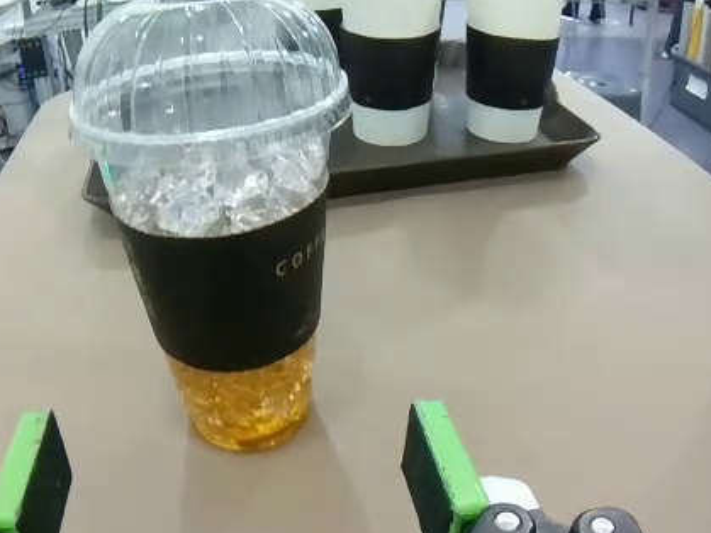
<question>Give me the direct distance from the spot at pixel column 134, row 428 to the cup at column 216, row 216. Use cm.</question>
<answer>13.3 cm</answer>
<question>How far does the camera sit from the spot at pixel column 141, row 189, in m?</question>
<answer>0.171 m</answer>
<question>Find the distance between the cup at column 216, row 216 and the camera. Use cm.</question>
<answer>17.8 cm</answer>
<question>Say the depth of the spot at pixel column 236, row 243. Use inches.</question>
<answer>7.3 in</answer>
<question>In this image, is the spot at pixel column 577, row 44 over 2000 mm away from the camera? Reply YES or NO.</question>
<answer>YES</answer>
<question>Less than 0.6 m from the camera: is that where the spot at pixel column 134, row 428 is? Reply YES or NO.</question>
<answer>YES</answer>
